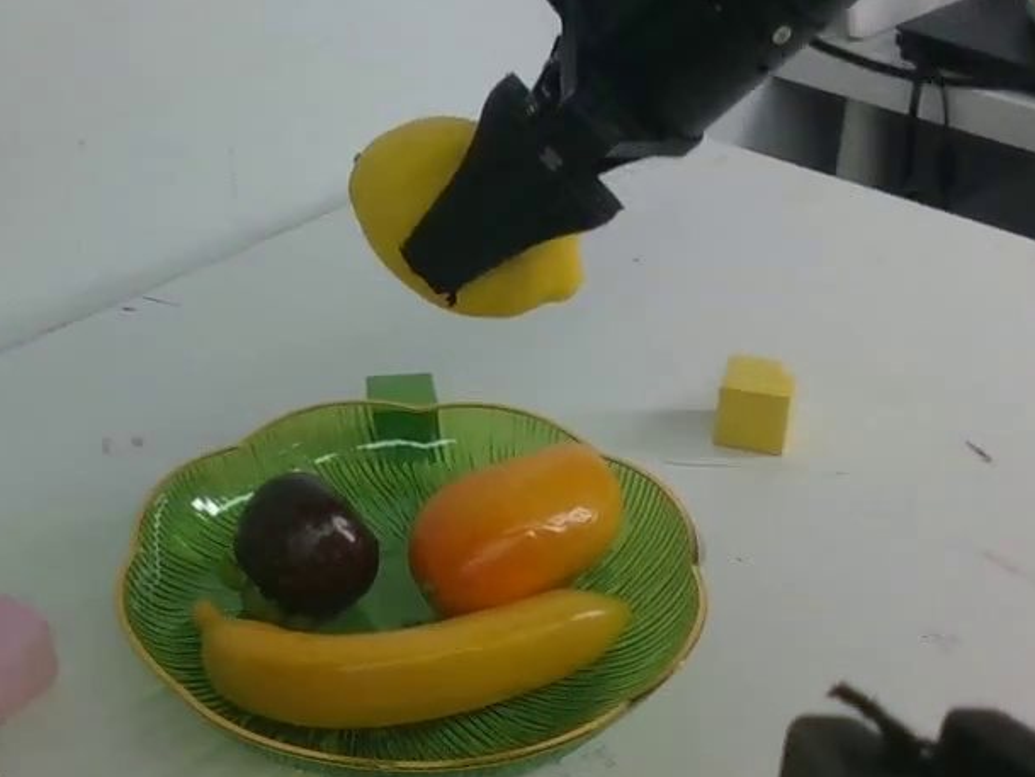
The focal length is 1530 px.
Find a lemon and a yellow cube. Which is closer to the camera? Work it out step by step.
Lemon: pixel (408, 164), depth ≈ 55.2 cm
Yellow cube: pixel (757, 379), depth ≈ 77.8 cm
Depths: 55.2 < 77.8
Closer to the camera: lemon
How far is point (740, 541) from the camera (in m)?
0.724
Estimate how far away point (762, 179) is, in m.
1.076
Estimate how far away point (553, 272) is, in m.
0.562
